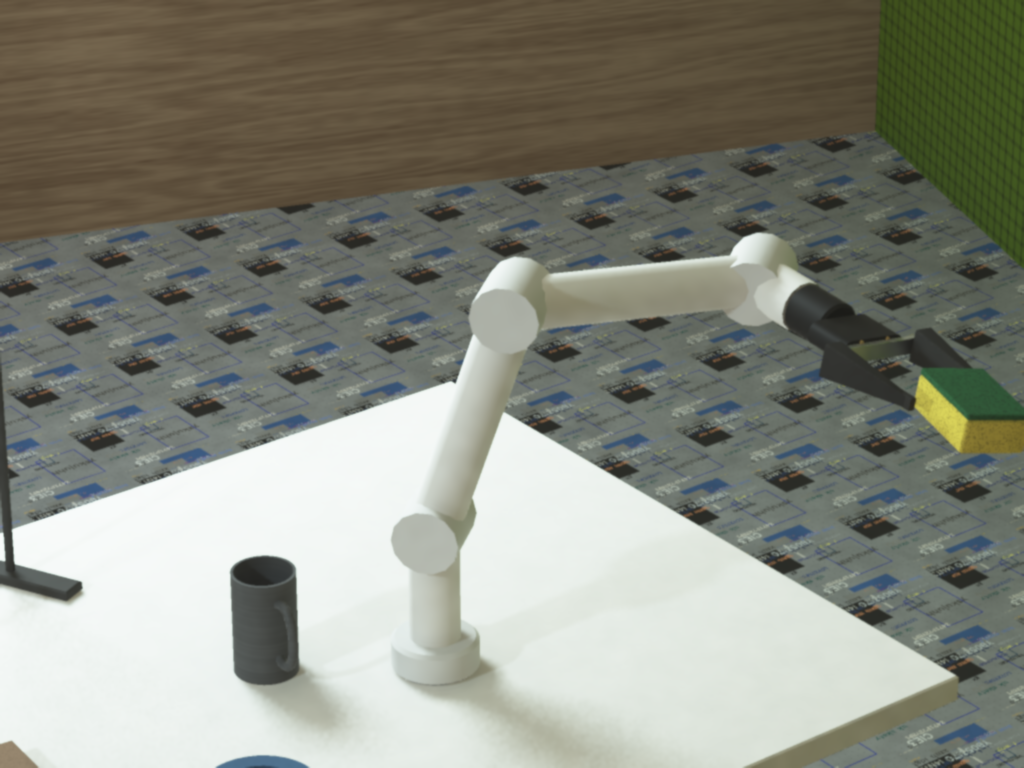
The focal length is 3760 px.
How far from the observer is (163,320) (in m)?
6.74

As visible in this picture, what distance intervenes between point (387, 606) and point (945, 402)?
0.71 m

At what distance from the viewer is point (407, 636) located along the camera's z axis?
12.411 ft

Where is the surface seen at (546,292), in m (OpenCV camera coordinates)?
(0.033, -0.087, 3.592)

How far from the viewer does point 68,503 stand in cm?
611.7

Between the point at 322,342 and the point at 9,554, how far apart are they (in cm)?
273.6

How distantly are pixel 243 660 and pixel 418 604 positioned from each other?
185 mm

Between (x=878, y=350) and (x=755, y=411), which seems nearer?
(x=878, y=350)

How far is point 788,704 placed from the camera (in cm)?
373.1

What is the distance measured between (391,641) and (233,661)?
16.0 centimetres

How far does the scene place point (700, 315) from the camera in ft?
22.17

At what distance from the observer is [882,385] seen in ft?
11.54

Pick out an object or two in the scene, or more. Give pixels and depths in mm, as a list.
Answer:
- sponge (971, 410): 3459 mm

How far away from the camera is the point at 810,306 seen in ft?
11.95

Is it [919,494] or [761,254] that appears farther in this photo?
[919,494]

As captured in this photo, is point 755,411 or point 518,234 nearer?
point 755,411

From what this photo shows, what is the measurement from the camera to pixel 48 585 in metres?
3.92

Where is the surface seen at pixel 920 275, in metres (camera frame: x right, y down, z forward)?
(0.751, -0.200, 6.912)
